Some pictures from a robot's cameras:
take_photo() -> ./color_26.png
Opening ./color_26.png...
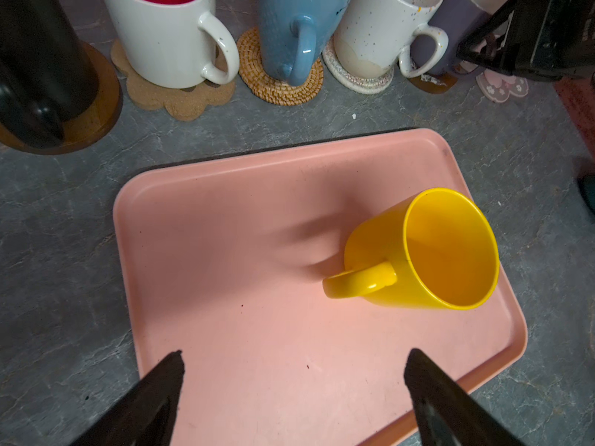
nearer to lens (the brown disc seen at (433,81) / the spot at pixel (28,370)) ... The spot at pixel (28,370)
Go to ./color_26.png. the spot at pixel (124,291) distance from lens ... 20.1 cm
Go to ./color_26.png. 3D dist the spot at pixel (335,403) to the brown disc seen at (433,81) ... 39.6 cm
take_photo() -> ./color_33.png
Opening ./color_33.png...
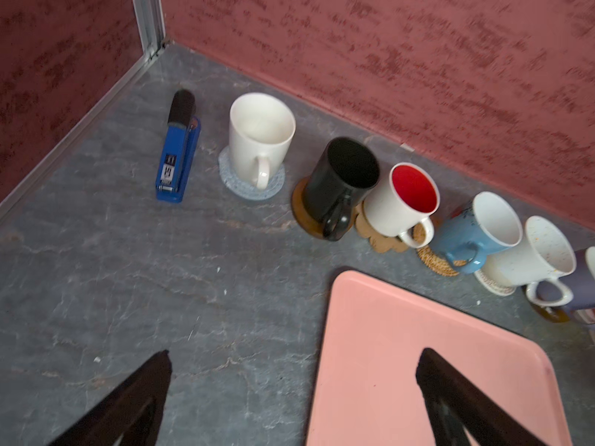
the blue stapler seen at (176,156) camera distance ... 33.1 cm
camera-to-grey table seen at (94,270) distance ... 28.5 cm
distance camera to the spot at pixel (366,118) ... 55.5 cm
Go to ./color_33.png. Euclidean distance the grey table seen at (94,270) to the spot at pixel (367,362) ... 34.8 cm
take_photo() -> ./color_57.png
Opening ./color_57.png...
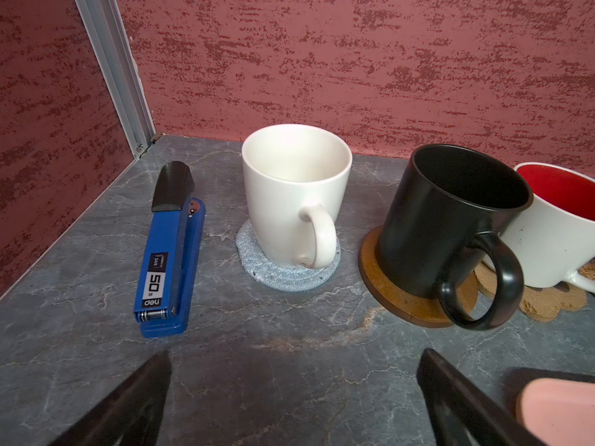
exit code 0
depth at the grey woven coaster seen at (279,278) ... 23.2 cm
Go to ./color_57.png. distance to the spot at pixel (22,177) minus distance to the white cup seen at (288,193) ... 10.2 cm
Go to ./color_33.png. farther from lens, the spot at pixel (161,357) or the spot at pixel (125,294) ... The spot at pixel (125,294)
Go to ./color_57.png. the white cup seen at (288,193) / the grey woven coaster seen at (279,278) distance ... 9.6 cm
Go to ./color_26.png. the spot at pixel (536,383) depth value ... 29.2 cm
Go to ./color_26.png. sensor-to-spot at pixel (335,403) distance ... 22.2 cm
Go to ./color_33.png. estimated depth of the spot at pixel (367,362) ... 33.0 cm
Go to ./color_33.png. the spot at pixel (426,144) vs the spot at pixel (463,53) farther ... The spot at pixel (426,144)
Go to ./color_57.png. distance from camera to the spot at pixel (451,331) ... 21.7 cm
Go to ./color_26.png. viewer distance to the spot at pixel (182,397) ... 19.1 cm
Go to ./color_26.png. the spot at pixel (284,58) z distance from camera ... 25.1 cm
